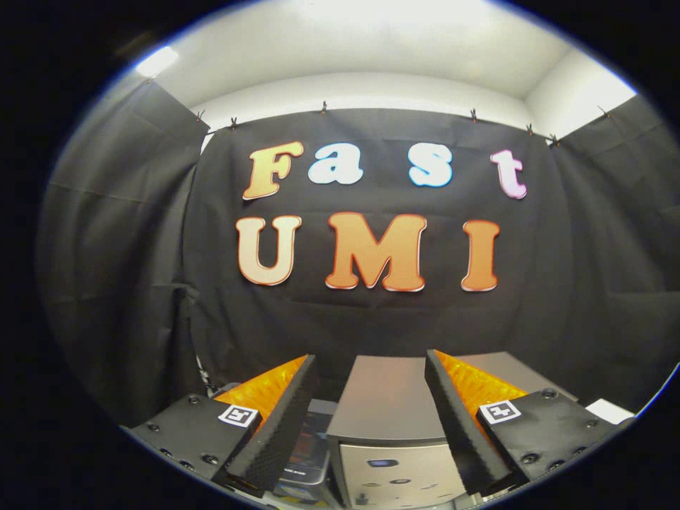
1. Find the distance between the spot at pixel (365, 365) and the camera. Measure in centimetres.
46.4
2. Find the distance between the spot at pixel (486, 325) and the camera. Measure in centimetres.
76.3
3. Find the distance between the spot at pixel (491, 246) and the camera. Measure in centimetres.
79.0
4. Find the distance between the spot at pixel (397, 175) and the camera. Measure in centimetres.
91.4
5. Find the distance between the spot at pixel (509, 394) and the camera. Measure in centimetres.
6.4
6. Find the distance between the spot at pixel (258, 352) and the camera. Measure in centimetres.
98.3
